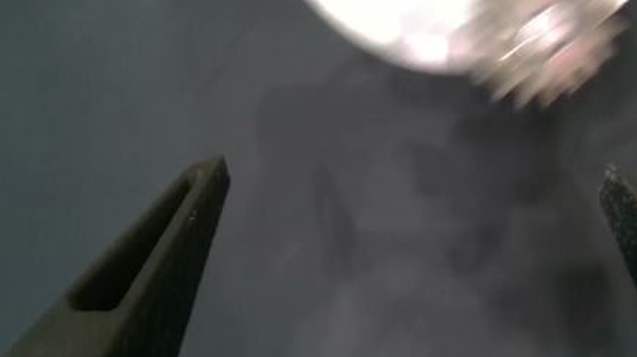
whats closer to the camera pixel (337, 239) or the blurred toothed gear

The blurred toothed gear.

Relative to the camera, is the bright round plate @ (390, 0) nearer than pixel (114, 354)?

No.

Camera-to-pixel (91, 68) range?

Approx. 0.196 meters.

what depth is pixel (390, 224) at

Approx. 0.214 meters.

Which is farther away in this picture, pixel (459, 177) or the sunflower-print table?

I can't spot any sunflower-print table.

